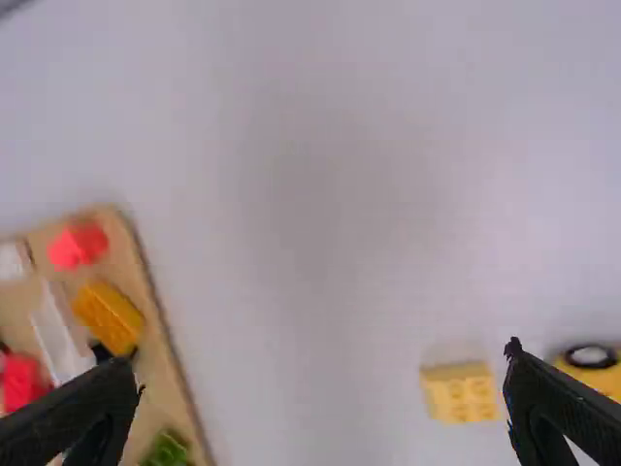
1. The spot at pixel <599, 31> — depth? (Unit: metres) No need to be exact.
Depth: 0.22 m.
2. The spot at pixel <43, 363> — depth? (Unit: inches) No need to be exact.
Its depth is about 15 in.
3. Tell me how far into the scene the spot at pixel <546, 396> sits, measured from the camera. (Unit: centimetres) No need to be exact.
Somewhere near 8 cm.
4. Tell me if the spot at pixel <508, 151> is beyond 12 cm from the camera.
Yes.
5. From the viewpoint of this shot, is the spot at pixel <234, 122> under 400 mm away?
Yes.
